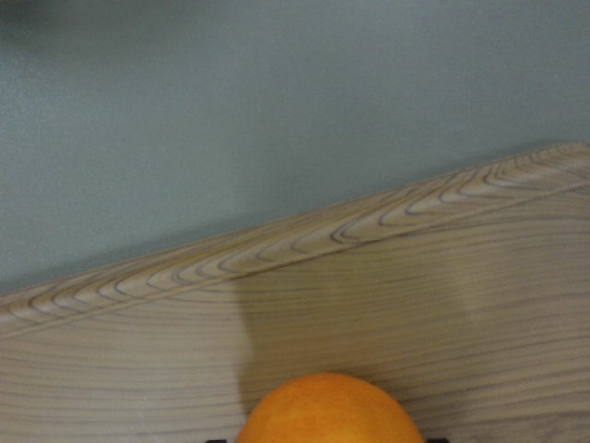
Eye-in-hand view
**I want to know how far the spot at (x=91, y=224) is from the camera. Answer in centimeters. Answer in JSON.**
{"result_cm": 16.6}

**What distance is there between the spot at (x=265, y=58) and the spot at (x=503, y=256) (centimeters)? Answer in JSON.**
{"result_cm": 11.1}

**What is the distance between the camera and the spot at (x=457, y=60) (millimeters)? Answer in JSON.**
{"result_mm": 154}

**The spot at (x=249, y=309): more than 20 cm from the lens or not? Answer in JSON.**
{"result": false}

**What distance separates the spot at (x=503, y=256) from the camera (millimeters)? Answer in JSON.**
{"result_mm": 153}

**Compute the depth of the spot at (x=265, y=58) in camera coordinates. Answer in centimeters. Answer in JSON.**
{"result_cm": 15.6}

